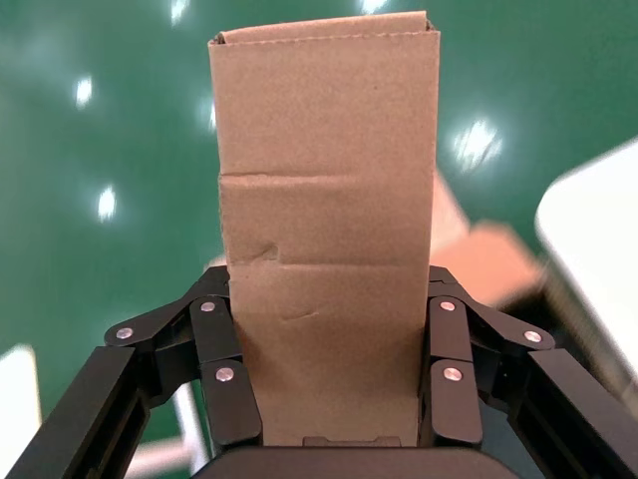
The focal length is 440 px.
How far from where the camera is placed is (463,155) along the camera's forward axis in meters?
0.578

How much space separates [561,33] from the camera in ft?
1.808

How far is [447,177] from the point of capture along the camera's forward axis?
581mm

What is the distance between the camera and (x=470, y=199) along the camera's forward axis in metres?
0.569

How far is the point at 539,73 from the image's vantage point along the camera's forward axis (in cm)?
55.5

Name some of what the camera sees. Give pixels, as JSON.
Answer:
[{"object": "box", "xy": [326, 200]}]

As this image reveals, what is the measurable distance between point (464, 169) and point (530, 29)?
0.195m

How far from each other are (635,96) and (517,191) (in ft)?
0.536

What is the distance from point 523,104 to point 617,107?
10.1cm

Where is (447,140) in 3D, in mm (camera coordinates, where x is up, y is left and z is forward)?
(133, -171, 587)

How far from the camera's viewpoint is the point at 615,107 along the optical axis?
1.711 feet

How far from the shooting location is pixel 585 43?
54.0 cm

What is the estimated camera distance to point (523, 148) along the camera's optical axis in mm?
551

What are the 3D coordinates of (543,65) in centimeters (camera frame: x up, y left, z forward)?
(21.9, -28.2, 55.4)
